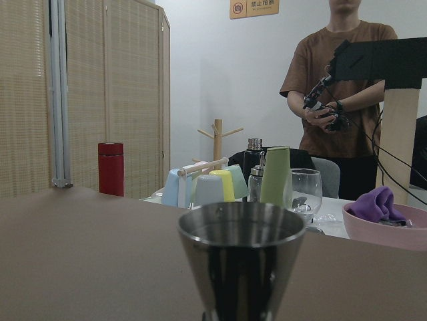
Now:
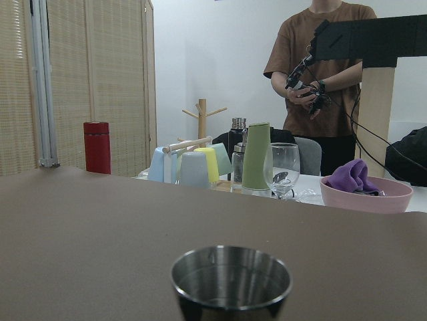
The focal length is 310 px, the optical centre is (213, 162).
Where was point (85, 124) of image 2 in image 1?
[99, 144]
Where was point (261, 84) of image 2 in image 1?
[276, 102]
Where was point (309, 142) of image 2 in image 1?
[327, 163]
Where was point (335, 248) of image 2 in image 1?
[368, 294]
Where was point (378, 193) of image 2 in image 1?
[405, 223]
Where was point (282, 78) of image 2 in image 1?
[299, 98]
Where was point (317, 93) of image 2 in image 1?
[336, 115]
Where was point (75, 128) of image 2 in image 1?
[90, 145]
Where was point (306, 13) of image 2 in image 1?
[323, 32]
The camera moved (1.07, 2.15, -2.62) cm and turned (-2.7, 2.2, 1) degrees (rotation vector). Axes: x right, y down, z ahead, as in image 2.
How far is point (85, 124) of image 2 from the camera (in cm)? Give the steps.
Same point in image 1: (99, 144)
Lens distortion: small
Without the rotation = (99, 144) rotated by (2.7, -2.2, -1) degrees = (84, 131)
Disparity in y = 131 − 124 = 7 px, too small to triangulate
Depth by eye ≈ 79.4 cm
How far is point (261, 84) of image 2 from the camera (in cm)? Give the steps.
Same point in image 1: (276, 102)
Lens distortion: small
Without the rotation = (276, 102) rotated by (2.7, -2.2, -1) degrees = (263, 86)
Disparity in x = 263 − 261 = 2 px, too small to triangulate
Depth by eye ≈ 251.0 cm
